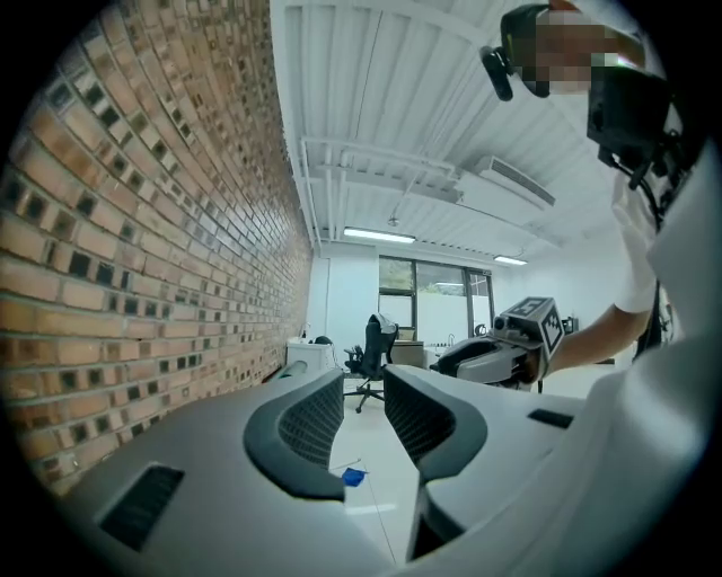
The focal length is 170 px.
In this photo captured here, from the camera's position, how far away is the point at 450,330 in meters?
3.838

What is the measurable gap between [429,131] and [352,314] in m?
3.088

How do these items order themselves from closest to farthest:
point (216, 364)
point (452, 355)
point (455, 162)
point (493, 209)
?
point (452, 355) < point (216, 364) < point (455, 162) < point (493, 209)

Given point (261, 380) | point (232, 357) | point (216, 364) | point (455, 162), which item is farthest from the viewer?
point (455, 162)

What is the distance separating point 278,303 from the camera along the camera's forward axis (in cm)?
153.6

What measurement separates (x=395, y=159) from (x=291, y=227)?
4.308 feet

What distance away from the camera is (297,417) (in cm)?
6.5

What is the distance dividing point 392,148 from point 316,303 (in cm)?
277.9

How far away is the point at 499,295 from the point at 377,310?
366.1cm

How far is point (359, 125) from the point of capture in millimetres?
1354

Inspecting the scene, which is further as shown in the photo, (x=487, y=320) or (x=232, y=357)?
(x=487, y=320)

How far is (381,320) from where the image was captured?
200.3 cm

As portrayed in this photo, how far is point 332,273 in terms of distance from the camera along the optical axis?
11.272 ft

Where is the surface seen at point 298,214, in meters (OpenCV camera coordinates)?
(-0.807, -0.856, 1.946)

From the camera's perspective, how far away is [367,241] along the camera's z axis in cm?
363.8

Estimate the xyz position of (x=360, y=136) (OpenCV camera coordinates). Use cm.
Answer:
(-3.4, -157.6, 148.8)

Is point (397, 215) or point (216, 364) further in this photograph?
point (397, 215)

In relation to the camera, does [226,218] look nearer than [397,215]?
Yes

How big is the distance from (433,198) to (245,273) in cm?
236.2

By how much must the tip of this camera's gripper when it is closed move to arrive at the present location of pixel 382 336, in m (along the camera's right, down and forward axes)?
(0.226, 0.585, 1.882)

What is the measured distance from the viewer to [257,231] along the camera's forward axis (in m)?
0.996

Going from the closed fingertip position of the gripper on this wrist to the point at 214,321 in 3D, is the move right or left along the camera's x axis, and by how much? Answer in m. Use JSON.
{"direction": "left", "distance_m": 0.697}

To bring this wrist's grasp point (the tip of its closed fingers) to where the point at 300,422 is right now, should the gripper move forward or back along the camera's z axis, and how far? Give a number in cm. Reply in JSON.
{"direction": "back", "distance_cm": 4.3}

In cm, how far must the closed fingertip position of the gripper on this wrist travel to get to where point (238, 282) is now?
101.7

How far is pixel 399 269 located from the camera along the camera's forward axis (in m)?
3.963

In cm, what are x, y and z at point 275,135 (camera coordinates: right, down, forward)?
(-63.0, -106.5, 90.8)

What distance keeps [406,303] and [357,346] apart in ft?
6.572
